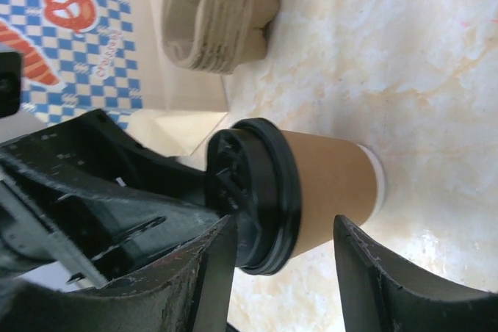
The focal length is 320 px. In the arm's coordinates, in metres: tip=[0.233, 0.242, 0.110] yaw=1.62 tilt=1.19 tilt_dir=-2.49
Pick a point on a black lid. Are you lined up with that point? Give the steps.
Black lid: pixel (251, 175)
Where the gripper would land if lowered vertically: (297, 221)
Gap right in the picture ≈ -0.014 m
Gap up in the picture ≈ 0.022 m
Picture right, in the arm's axes = (cos(yaw), sin(yaw)) = (cos(1.62), sin(1.62)) = (-0.049, 0.999)
Picture up, in the arm's axes = (-sin(yaw), cos(yaw)) = (-0.999, -0.049)
Move = gap right * picture right + gap up * picture up = -0.014 * (-0.049, 0.999) + 0.022 * (-0.999, -0.049) = (-0.021, -0.015) m
Goal = tip + move = (0.233, 0.242) + (-0.021, -0.015) = (0.212, 0.227) m
Length of the move = sqrt((-0.021)^2 + (-0.015)^2) = 0.026 m
Lined up (within 0.02 m)? 0.026 >= 0.02, so no
